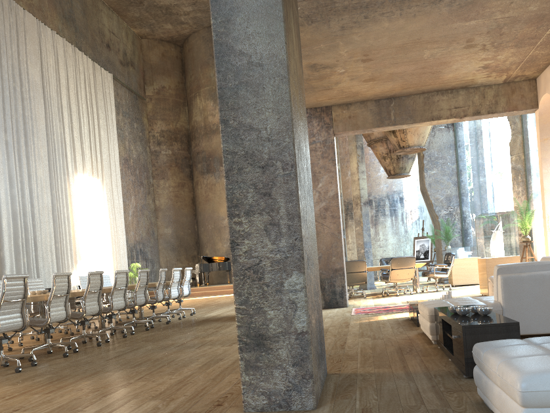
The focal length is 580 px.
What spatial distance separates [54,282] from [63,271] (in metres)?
10.8

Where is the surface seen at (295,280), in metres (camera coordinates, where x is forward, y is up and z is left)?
(3.42, -0.44, -0.12)

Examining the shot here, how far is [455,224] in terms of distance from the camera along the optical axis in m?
17.0

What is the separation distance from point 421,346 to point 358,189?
38.9ft

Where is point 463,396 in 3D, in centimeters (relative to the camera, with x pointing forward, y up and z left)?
(338, -114, -113)

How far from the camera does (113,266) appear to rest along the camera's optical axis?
20.5 meters

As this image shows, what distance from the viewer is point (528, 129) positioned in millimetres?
23460

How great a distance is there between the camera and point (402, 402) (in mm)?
3360

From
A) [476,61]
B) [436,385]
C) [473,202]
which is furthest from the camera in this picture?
[473,202]

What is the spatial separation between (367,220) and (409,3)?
10368mm

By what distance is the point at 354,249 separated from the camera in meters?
24.4

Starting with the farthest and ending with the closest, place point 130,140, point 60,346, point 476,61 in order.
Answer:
point 130,140 → point 476,61 → point 60,346

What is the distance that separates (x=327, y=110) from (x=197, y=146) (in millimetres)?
15851

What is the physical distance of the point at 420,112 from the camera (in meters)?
11.0

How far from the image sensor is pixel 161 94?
26800mm

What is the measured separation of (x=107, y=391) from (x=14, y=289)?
2.21 meters

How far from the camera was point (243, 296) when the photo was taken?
11.3ft

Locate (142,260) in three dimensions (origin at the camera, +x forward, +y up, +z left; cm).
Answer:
(2363, -222, 549)

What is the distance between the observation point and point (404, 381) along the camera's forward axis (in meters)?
3.94

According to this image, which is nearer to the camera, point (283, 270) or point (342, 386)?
point (283, 270)

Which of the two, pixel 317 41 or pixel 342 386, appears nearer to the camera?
pixel 342 386

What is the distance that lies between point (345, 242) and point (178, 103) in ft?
42.4
